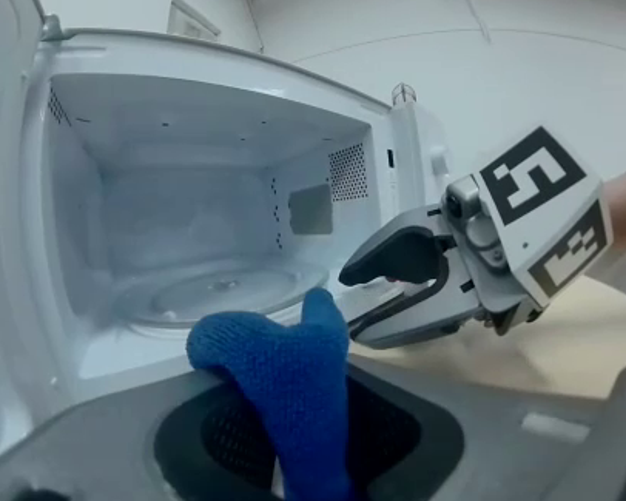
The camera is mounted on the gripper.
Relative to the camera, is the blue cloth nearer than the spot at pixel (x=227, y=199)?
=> Yep.
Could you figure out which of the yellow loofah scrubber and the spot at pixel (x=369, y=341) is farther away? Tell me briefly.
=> This image doesn't seem to have a yellow loofah scrubber in it.
